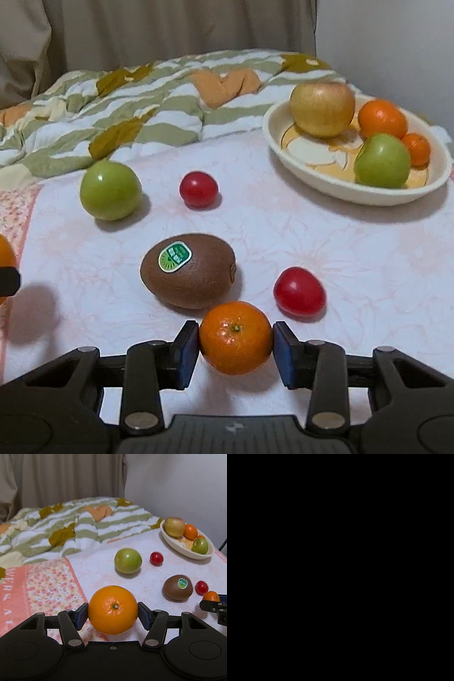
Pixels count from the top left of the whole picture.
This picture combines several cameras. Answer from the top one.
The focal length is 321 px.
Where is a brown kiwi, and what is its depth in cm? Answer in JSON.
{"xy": [187, 270], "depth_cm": 18.9}
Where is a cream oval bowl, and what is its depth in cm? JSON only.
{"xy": [379, 196], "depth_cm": 23.4}
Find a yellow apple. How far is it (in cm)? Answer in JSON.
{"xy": [322, 103], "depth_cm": 28.8}
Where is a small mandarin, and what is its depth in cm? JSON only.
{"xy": [235, 336], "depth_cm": 12.9}
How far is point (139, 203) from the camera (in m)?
0.287
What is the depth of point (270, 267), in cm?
23.4
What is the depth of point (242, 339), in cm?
12.9
